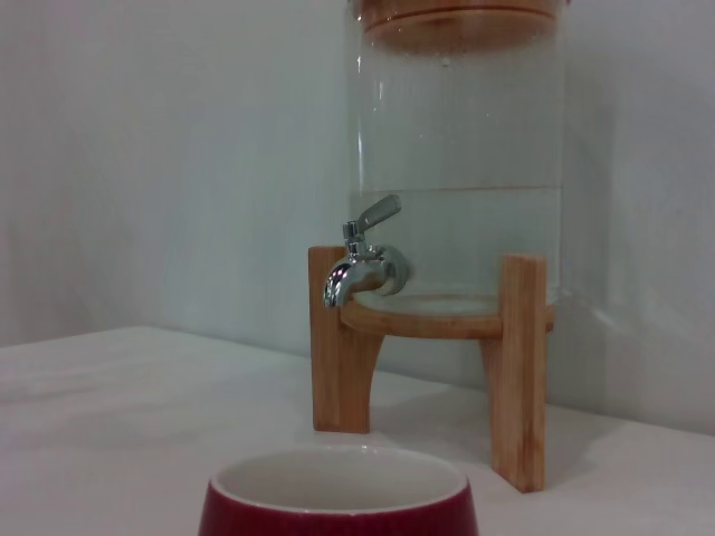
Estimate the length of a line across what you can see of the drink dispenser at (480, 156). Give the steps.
True span: about 14.1 cm
Endpoints: (351, 153), (559, 159)
Apparent span = sqrt((559 - 351)^2 + (159 - 153)^2) = 208 px
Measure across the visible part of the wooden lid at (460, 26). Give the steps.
True span: about 12.6 cm
Endpoints: (362, 26), (555, 26)
Apparent span = 555 - 362 = 193 px
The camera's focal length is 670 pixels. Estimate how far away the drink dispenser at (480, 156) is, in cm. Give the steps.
Depth = focal length * true span / apparent span = 670 * 14.1 / 208 = 45.4 cm
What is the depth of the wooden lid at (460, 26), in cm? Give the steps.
Depth = focal length * true span / apparent span = 670 * 12.6 / 193 = 43.7 cm
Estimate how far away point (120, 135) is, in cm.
98.9
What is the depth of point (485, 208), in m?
0.43
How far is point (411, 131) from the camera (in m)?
0.43
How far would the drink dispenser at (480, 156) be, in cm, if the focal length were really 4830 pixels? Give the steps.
Depth = focal length * true span / apparent span = 4830 * 14.1 / 208 = 327.4 cm
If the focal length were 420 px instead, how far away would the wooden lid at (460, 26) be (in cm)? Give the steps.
Depth = focal length * true span / apparent span = 420 * 12.6 / 193 = 27.4 cm
